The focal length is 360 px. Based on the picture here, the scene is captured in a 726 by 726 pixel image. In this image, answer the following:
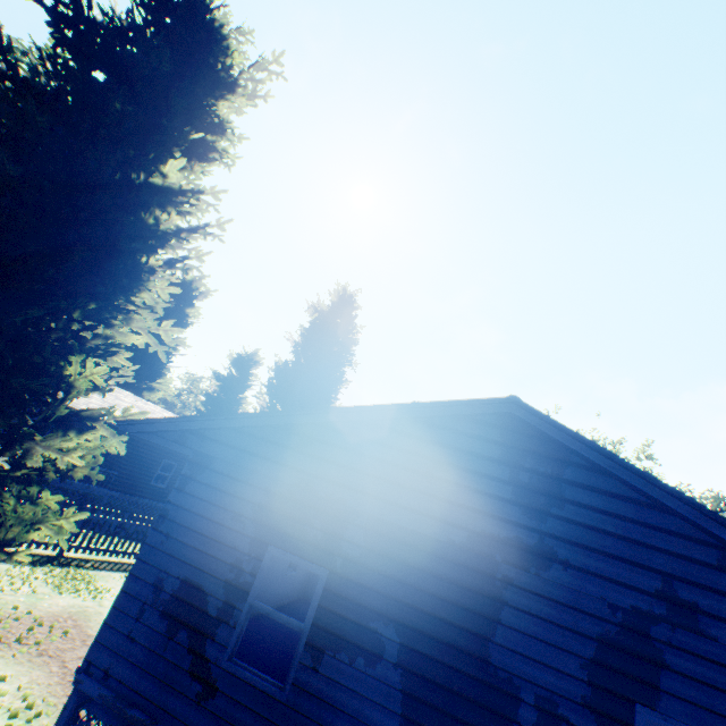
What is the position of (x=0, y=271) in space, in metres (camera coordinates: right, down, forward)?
(-7.06, -1.78, 7.07)

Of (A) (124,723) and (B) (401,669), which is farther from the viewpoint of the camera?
(A) (124,723)

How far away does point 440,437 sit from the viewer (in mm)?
6000

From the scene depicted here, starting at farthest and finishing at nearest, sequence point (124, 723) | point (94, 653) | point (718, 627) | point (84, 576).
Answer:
point (84, 576), point (94, 653), point (124, 723), point (718, 627)

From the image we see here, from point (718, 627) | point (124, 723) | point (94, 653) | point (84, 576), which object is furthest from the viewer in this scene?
point (84, 576)

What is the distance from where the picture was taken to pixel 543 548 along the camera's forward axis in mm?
5078

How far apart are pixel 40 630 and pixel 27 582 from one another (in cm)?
260

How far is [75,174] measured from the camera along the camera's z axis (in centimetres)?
643

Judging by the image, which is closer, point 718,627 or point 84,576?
point 718,627

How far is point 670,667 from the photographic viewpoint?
434 cm

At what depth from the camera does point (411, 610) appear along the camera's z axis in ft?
16.5

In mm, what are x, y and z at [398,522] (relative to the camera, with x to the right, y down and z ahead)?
(545, 2430, 5535)

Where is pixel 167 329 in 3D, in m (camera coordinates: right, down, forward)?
(-5.05, -0.86, 9.36)

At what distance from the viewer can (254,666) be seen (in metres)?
7.55

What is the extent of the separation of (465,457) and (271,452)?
3.29 metres

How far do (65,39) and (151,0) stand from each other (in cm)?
245

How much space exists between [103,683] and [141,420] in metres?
3.80

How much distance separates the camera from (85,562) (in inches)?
483

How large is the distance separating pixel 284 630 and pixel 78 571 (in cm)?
679

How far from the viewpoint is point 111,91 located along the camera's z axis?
806 centimetres

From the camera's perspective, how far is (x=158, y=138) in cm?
810

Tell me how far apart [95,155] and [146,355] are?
95.1ft
